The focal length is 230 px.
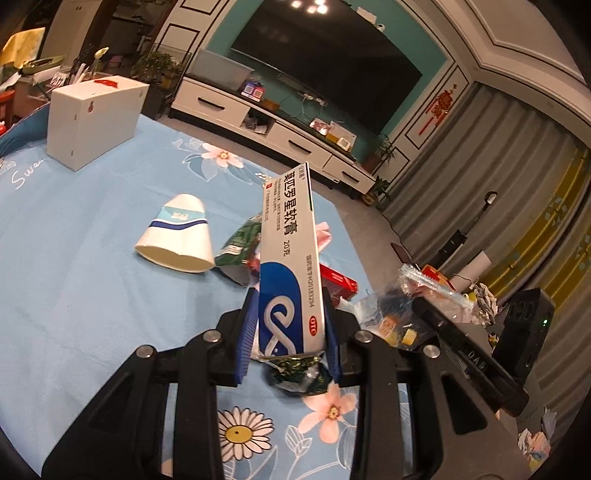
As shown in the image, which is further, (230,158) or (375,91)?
(375,91)

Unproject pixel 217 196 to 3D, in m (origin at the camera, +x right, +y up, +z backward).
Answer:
(-0.120, 0.073, -0.383)

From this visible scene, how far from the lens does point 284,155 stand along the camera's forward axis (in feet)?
6.128

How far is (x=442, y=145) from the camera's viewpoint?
6.808ft

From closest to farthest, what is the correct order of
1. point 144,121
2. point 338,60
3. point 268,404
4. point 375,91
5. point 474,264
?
point 268,404 < point 144,121 < point 474,264 < point 338,60 < point 375,91

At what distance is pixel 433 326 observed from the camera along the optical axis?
0.539 ft

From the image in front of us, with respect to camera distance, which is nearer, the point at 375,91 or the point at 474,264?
the point at 474,264

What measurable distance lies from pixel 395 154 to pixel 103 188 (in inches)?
106.34

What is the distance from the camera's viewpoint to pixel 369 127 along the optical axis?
2010 millimetres

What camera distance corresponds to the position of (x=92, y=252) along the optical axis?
183 millimetres

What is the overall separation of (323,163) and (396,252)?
1092mm

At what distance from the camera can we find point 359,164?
226.8 centimetres

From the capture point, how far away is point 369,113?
1.899 metres

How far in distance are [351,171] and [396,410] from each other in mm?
2224

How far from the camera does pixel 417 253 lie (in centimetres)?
216.1

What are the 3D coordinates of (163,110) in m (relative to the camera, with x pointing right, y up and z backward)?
(-0.929, 0.963, -1.341)

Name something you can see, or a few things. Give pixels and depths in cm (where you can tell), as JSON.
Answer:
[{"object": "white box", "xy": [92, 118]}, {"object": "blue floral tablecloth", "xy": [74, 259]}, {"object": "long white-and-blue ointment box", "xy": [288, 259], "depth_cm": 12.1}, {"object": "crushed paper cup", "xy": [177, 236], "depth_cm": 23.4}, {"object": "green wrapper", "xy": [240, 244], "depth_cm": 28.2}, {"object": "dark foil wrapper", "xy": [299, 377], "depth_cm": 18.9}]

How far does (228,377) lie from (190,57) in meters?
2.107
